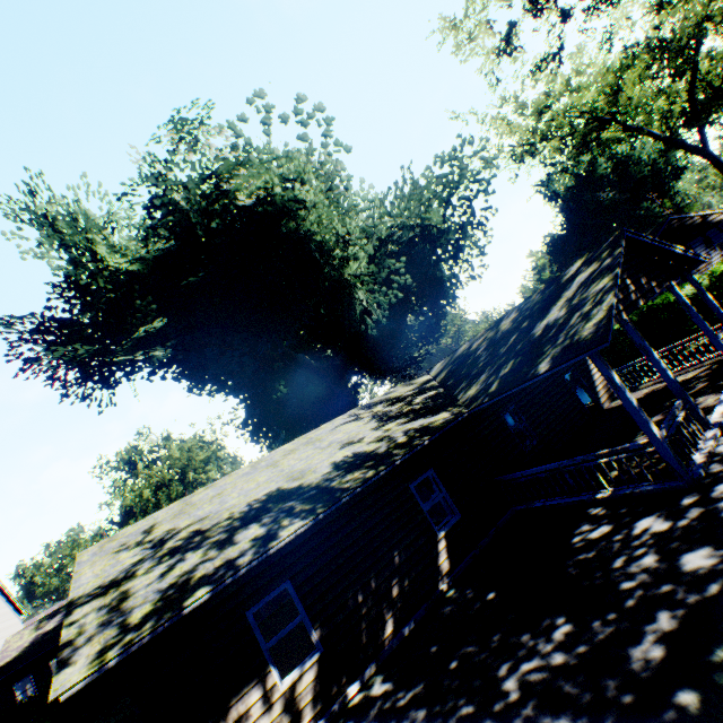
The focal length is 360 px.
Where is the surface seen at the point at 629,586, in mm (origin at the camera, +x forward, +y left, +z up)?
(6160, -4572, -3840)

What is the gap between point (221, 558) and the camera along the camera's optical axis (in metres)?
7.18

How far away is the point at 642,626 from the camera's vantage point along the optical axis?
534 cm

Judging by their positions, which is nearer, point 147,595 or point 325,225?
point 147,595

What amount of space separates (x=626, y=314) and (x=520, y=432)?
43.2ft

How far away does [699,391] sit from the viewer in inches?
473

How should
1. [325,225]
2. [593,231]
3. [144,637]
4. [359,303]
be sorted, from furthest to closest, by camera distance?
[593,231] → [359,303] → [325,225] → [144,637]

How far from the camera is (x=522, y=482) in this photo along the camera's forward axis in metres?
12.3

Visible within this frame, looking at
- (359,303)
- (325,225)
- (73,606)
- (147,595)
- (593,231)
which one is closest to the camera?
(147,595)

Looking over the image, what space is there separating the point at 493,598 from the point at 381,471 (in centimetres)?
364

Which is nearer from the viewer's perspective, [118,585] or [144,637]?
[144,637]

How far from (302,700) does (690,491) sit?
9.05 meters

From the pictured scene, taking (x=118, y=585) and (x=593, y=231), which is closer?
(x=118, y=585)

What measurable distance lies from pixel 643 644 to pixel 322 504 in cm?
569

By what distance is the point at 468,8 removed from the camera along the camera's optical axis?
18250 millimetres

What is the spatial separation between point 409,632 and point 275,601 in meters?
10.0

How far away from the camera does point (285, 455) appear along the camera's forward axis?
1297cm

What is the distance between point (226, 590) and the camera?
24.4 feet

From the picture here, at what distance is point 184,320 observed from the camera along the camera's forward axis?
19188mm

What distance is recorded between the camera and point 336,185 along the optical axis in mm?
20125

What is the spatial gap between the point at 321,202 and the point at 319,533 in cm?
1471

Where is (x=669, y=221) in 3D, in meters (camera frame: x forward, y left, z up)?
(25.08, -21.36, 9.68)

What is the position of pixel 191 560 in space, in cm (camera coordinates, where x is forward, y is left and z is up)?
(754, 355, -416)
